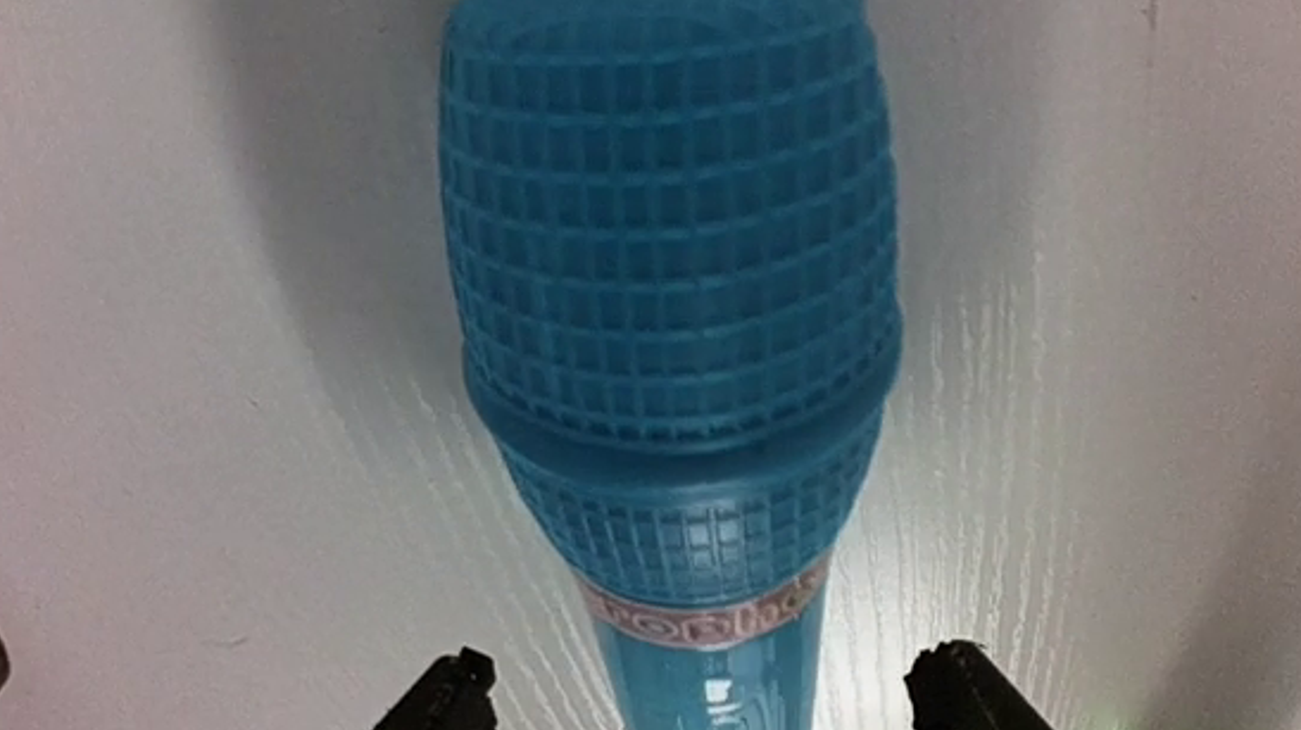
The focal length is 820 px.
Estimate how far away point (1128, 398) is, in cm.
12.3
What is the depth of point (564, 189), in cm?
6.1
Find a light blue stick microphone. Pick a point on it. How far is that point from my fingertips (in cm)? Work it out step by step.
Where the fingertips would meet: pixel (703, 698), depth ≈ 9.3 cm
Light blue stick microphone: pixel (669, 172), depth ≈ 6.0 cm
Forward = object depth - fingertip depth = 6.0 - 9.3 = -3.3 cm
Right of the fingertips ≈ -0.2 cm
Down from the fingertips ≈ -6.0 cm
Distance = sqrt(forward^2 + right^2 + down^2) = sqrt((-3.3)^2 + (-0.2)^2 + (-6.0)^2) = 6.9 cm
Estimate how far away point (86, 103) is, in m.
0.09
